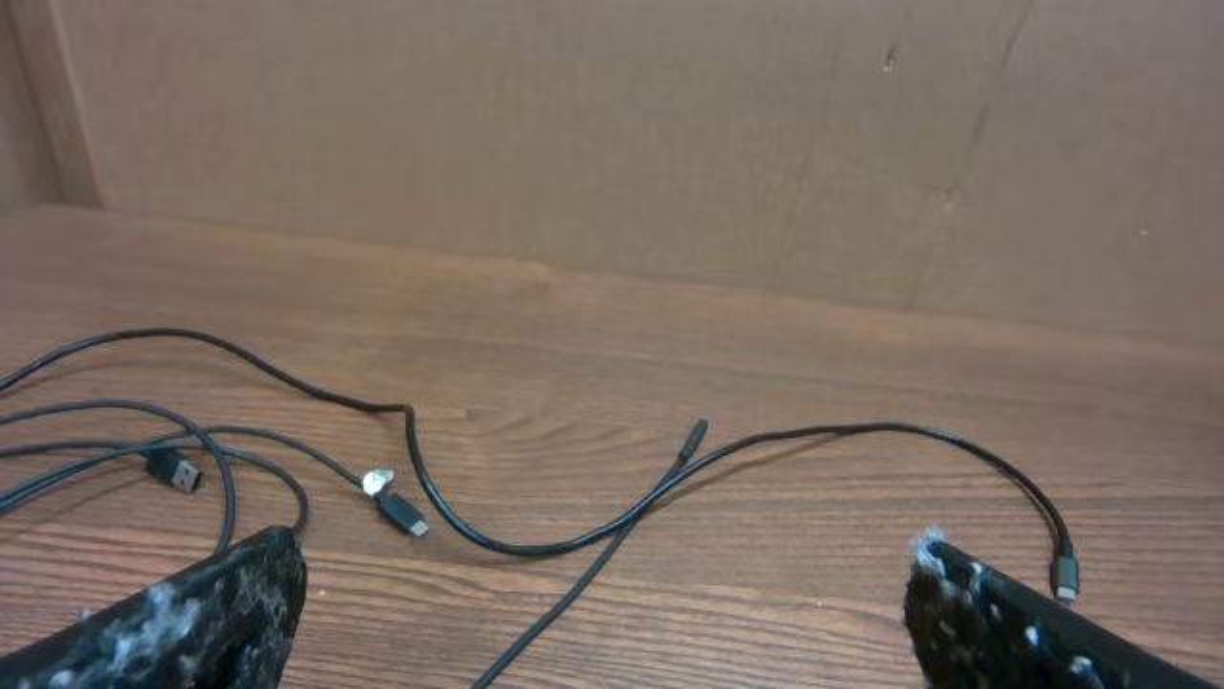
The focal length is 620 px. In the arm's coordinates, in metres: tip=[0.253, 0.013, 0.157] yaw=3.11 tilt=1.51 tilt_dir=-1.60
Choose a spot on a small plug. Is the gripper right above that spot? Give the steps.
Small plug: pixel (167, 462)
Going straight down, the gripper lands: below the image
Error right in the image: about -0.210 m
Error up in the image: about 0.176 m
Image right, in the arm's axes = (cos(yaw), sin(yaw)) = (cos(3.11), sin(3.11)) = (-1.000, 0.032)
Image up, in the arm's axes = (-sin(yaw), cos(yaw)) = (-0.032, -1.000)
Move = error right * image right + error up * image up = -0.210 * (-1.000, 0.032) + 0.176 * (-0.032, -1.000) = (0.204, -0.183) m
Target = tip + move = (0.253, 0.013) + (0.204, -0.183) = (0.457, -0.170) m
Distance to move = sqrt(0.204^2 + (-0.183)^2) = 0.274 m
Lined up (within 0.02 m)? 0.274 >= 0.02, so no
